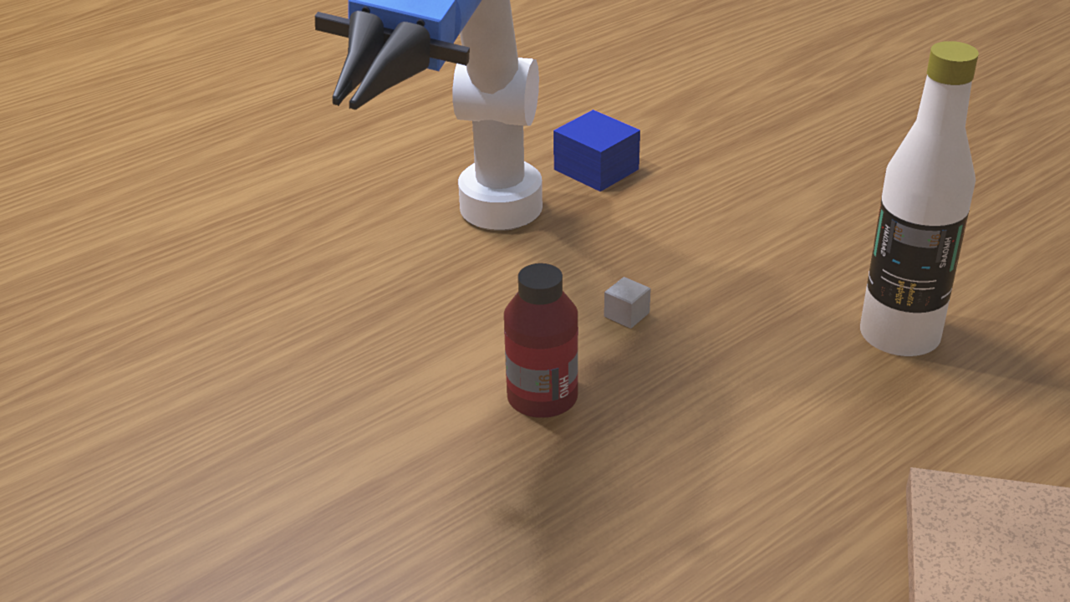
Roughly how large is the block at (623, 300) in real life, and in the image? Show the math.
True size ≈ 3.8 cm
Edges: (604, 292), (649, 311)
Size in the image = √((649 - 604)² + (311 - 292)²) = 49 px
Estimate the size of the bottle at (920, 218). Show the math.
True size ≈ 23.5 cm
Edges: (892, 353), (959, 41)
Size in the image = √((959 - 892)² + (353 - 41)²) = 319 px
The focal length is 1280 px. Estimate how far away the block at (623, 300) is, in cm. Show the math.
Depth = focal length × true size / size in the image = 1280 × 3.8 / 49 = 99.3 cm
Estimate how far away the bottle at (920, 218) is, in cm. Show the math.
Depth = focal length × true size / size in the image = 1280 × 23.5 / 319 = 94.3 cm
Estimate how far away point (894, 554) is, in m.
0.789
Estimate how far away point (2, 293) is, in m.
1.029
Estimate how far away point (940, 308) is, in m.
0.925
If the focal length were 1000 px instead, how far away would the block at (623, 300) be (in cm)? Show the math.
Depth = focal length × true size / size in the image = 1000 × 3.8 / 49 = 77.6 cm
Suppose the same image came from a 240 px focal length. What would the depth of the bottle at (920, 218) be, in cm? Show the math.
Depth = focal length × true size / size in the image = 240 × 23.5 / 319 = 17.7 cm
